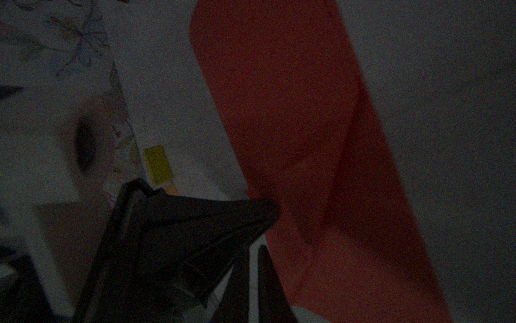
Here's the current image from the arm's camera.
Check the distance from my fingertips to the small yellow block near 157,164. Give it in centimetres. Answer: 26.7
